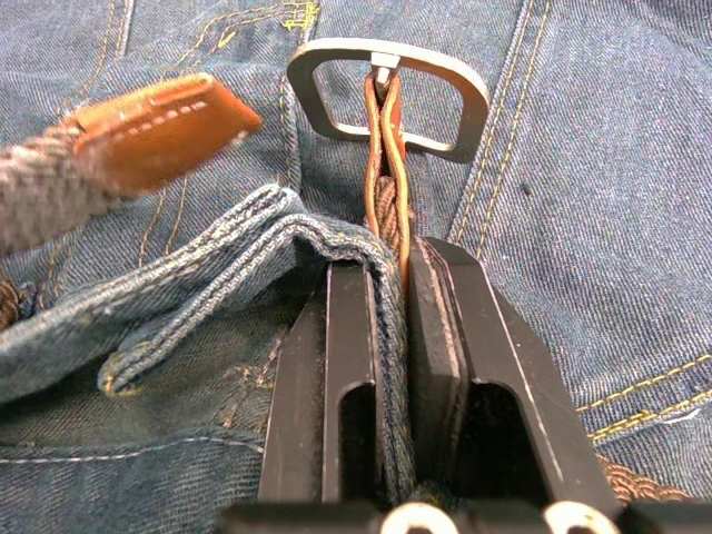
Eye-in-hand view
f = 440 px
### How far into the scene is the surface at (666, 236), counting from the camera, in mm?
107 mm

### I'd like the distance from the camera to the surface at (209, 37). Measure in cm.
16.1 cm

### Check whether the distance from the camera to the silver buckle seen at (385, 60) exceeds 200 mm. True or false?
false

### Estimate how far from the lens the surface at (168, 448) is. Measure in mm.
81 mm

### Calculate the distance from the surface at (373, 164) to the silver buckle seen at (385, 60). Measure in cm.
2.2 cm

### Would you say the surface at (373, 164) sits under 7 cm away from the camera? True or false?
false

